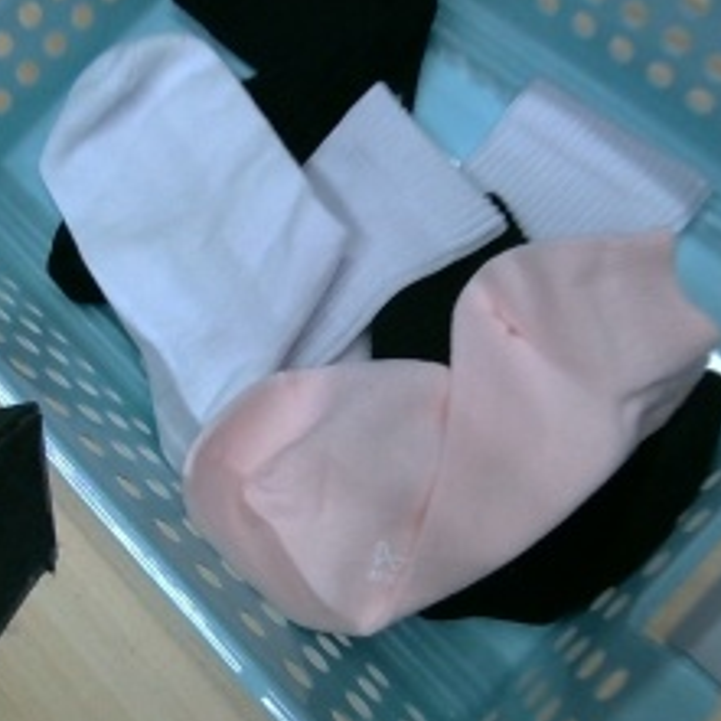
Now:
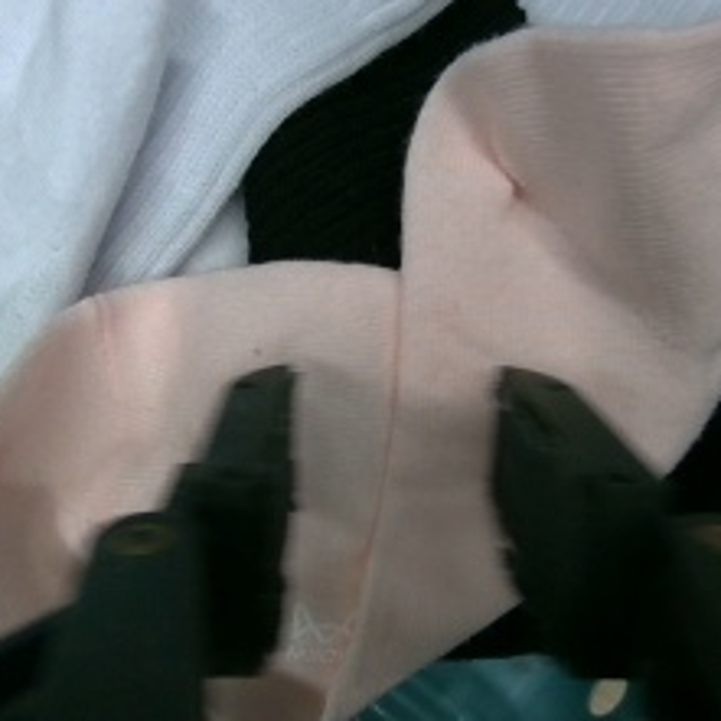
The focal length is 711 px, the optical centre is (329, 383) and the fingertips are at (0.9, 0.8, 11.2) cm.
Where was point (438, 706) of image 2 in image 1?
[460, 667]
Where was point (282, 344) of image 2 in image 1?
[383, 400]
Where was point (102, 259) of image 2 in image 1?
[291, 354]
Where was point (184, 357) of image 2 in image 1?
[330, 405]
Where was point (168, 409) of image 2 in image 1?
[319, 430]
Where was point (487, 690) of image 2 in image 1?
[493, 659]
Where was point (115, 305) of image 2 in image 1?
[296, 377]
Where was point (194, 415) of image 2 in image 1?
[333, 434]
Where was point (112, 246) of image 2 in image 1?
[297, 348]
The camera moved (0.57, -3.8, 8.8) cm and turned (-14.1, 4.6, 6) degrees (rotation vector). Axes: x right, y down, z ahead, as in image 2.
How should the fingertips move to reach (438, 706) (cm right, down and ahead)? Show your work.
Same point in image 1: (460, 667)
Lens distortion: small
Corrected for the turn = (460, 667) rotated by (14.1, -4.6, -6) degrees = (413, 466)
Disparity in y = 466 − 706 = -240 px
Pixels from centre = 466 − 383 = 83 px
Depth = (focal length × move down − pixels from centre × move ahead) / disparity = (711 × (-3.8) − 83 × 8.8) / (-240) = (-2701.8 − 730.4) / (-240) = -3432.2 / (-240) = 14.3 cm
Right of the camera = (x − centre x) × depth / focal length = (438 − 329) × 14.3 / 711 = 2.2 cm
Down from the camera = (y − centre y) × depth / focal length = (706 − 383) × 14.3 / 711 = 6.5 cm
From the fingertips = (right, down, depth) − fingertips = (2.2, 6.5, 14.3) − (0.9, 0.8, 11.2) = (1.3, 5.7, 3.1) cm
Is that point where the fingertips would close? no
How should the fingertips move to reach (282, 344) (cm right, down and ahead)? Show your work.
Same point in image 1: (383, 400)
Lens distortion: small
Corrected for the turn = (383, 400) rotated by (14.1, -4.6, -6) degrees = (318, 220)
Disparity in y = 220 − 344 = -124 px
Pixels from centre = 220 − 383 = -163 px
Depth = (focal length × move down − pixels from centre × move ahead) / disparity = (711 × (-3.8) − (-163) × 8.8) / (-124) = (-2701.8 − (-1434.4)) / (-124) = -1267.4 / (-124) = 10.2 cm
Right of the camera = (x − centre x) × depth / focal length = (282 − 329) × 10.2 / 711 = -0.7 cm
Down from the camera = (y − centre y) × depth / focal length = (344 − 383) × 10.2 / 711 = -0.6 cm
From the fingertips = (right, down, depth) − fingertips = (-0.7, -0.6, 10.2) − (0.9, 0.8, 11.2) = (-1.6, -1.4, -1.0) cm
Is that point where the fingertips would close? maybe
